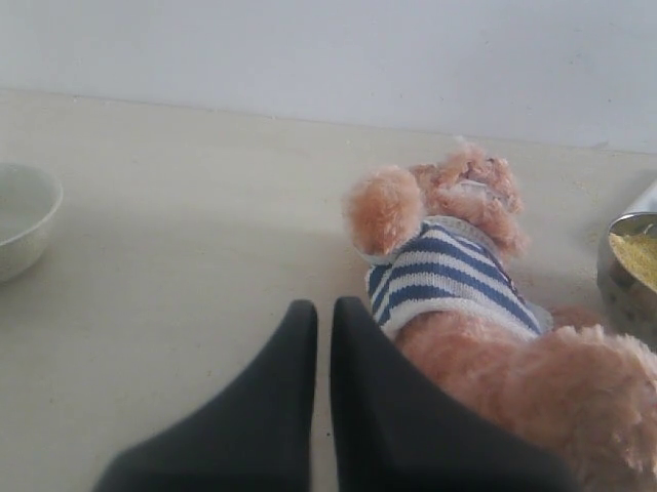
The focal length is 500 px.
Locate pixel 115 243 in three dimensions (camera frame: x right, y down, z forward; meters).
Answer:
(-0.182, 0.017, 0.437)

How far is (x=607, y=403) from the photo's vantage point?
16.4 centimetres

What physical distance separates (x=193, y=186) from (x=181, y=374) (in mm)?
248

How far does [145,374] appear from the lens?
12.80 inches

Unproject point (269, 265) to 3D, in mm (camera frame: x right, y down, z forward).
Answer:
(-49, 36, 429)

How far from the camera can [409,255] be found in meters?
0.288

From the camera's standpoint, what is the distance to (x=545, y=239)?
1.643 feet

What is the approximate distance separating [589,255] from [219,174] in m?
0.384

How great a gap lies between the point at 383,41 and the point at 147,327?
45.2 centimetres

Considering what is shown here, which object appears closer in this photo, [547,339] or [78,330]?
[547,339]

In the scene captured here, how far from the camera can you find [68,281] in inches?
15.47

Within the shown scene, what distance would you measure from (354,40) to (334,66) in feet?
0.137

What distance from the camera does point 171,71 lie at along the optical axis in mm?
674

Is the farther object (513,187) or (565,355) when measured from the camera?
(513,187)

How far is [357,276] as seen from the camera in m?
0.427

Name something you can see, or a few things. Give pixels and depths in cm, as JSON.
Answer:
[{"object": "white bowl", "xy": [20, 220], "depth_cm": 43.2}]

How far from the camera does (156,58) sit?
0.664 metres

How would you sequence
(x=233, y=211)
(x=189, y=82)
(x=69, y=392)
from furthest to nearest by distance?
(x=189, y=82), (x=233, y=211), (x=69, y=392)
